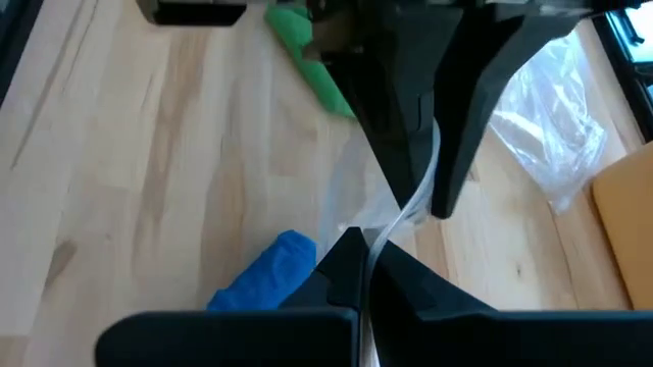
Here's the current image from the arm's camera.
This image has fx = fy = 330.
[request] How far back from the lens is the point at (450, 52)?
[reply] about 11 centimetres
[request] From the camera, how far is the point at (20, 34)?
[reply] about 25 centimetres
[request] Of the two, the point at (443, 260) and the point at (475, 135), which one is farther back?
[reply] the point at (443, 260)
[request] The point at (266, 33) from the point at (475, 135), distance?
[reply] about 27 centimetres
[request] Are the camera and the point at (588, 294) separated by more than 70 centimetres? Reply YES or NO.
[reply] NO
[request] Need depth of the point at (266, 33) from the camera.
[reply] about 32 centimetres
